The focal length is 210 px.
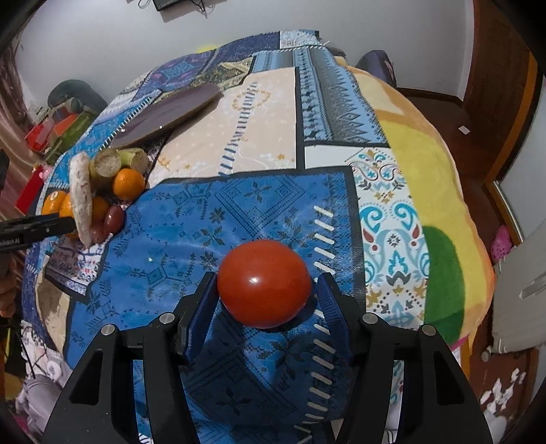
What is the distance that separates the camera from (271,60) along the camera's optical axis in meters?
0.356

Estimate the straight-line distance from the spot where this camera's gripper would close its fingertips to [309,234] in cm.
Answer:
4.1

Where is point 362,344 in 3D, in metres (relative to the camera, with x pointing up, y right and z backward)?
(-0.043, 0.035, -0.062)

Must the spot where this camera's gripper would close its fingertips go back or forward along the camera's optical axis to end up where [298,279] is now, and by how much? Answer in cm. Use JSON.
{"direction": "back", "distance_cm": 3.4}

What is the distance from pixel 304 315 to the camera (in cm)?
11.3

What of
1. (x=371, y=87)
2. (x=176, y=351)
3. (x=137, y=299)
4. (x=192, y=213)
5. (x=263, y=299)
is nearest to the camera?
(x=176, y=351)

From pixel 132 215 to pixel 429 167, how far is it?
0.966ft

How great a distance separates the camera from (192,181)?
0.183m

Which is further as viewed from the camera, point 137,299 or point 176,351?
point 137,299

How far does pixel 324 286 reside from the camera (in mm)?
99

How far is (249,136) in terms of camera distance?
20.2 centimetres

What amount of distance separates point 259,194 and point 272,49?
46.6 cm

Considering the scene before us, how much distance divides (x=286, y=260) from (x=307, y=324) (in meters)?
0.044

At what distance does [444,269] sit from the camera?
105 mm

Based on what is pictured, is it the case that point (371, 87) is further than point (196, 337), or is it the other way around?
point (371, 87)

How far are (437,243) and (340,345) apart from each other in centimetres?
10.8

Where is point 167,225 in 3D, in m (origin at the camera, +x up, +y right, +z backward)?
(0.001, -0.082, -0.160)

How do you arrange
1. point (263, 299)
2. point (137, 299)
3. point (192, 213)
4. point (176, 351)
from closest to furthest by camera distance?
1. point (176, 351)
2. point (263, 299)
3. point (137, 299)
4. point (192, 213)

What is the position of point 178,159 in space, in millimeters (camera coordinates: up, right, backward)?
(72, -95, -207)

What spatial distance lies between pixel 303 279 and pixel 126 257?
0.471ft

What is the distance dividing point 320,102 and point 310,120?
4.3 centimetres

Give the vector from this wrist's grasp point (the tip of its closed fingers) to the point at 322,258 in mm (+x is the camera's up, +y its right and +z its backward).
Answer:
(17, 33, 3)

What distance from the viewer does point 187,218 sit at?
161mm

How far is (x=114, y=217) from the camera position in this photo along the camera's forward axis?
0.161 metres

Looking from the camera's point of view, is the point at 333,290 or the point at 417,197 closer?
the point at 333,290

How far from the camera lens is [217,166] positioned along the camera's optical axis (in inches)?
7.36

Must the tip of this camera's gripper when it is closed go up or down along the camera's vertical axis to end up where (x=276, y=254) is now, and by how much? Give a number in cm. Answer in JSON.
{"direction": "up", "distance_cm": 2.3}
